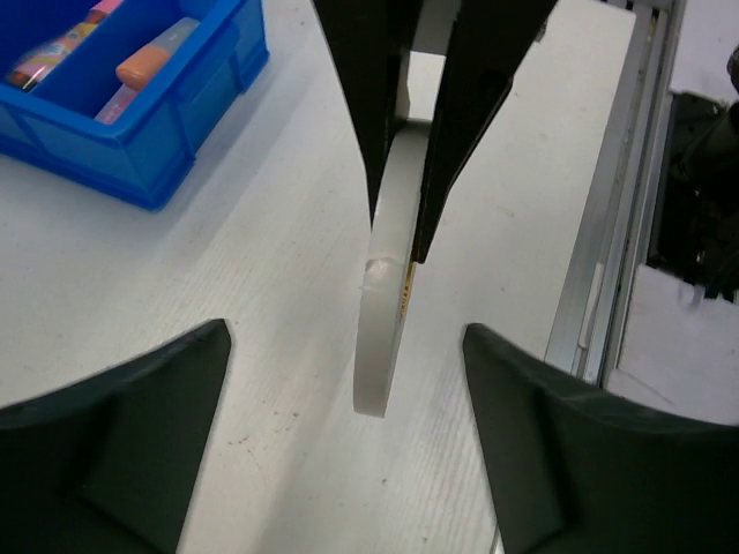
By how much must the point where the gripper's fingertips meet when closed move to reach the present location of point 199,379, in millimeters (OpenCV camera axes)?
(-40, 10, -24)

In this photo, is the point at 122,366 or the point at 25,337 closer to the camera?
the point at 122,366

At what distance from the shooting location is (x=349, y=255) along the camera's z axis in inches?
12.87

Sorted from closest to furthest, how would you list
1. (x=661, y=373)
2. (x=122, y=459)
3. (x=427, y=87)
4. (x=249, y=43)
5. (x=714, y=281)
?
(x=122, y=459) → (x=661, y=373) → (x=714, y=281) → (x=249, y=43) → (x=427, y=87)

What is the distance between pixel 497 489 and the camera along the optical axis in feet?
0.38

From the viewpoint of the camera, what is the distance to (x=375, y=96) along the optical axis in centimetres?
12.6

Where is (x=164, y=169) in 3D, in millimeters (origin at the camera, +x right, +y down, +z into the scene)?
(-139, -79, 319)

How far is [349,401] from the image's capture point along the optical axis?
283 millimetres

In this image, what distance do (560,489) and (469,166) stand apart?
0.33 metres

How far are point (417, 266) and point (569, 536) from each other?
0.841 feet

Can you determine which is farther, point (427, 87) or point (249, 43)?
point (427, 87)

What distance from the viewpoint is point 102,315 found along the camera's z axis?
294mm

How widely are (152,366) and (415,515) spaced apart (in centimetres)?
21.0

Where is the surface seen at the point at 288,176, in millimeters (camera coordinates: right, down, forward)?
(-57, -82, 353)

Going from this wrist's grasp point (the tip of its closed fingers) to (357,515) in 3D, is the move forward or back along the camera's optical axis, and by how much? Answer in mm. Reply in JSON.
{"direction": "forward", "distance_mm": 107}

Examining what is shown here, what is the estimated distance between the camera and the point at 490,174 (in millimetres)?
369

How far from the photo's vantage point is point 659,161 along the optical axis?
389mm

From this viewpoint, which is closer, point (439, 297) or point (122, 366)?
point (122, 366)

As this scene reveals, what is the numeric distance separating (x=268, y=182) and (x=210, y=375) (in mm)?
239

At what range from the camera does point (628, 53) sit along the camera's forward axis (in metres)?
0.46

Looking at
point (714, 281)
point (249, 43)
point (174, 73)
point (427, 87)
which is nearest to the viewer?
point (174, 73)

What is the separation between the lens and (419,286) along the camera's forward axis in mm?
321

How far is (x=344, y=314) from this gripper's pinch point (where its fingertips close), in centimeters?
15.8

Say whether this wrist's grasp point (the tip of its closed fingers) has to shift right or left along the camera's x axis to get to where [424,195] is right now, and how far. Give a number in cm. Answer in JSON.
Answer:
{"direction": "right", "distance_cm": 2.6}

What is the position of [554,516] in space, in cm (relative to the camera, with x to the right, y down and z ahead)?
(3.5, 4.2, 8.0)

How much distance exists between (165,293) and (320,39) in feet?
0.92

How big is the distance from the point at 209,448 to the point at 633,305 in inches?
11.97
